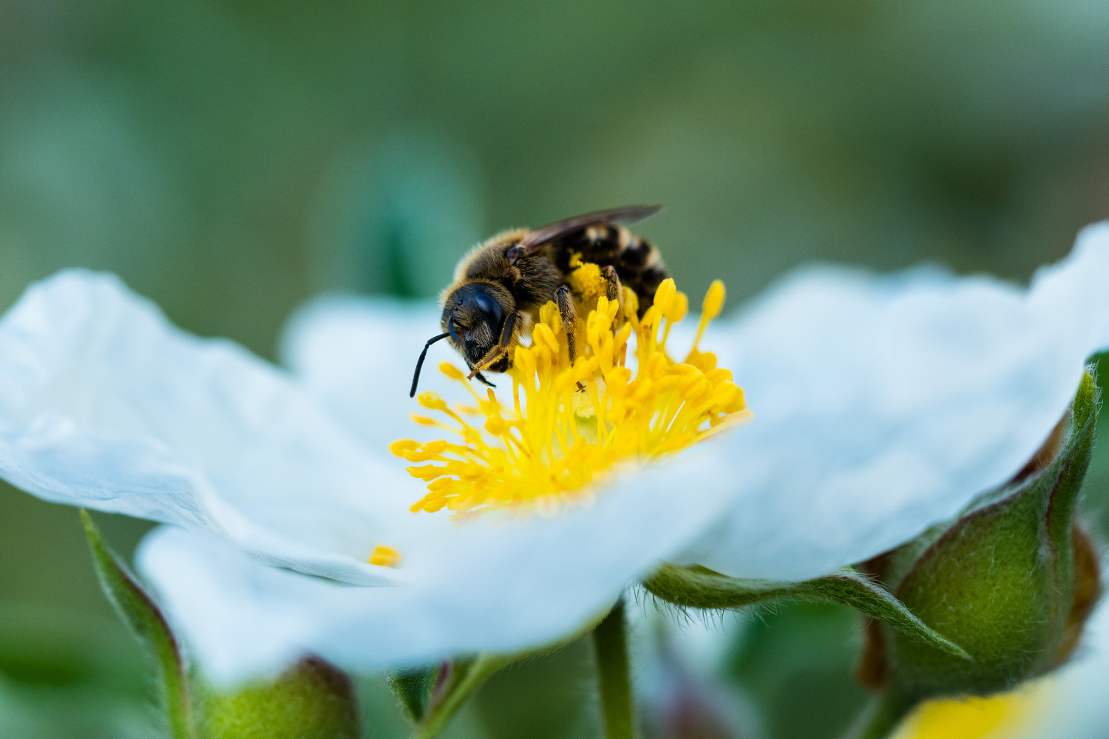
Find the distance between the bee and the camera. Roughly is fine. 8 cm
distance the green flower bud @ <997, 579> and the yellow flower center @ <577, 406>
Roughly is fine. 2 cm
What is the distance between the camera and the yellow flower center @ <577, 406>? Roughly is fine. 8 cm
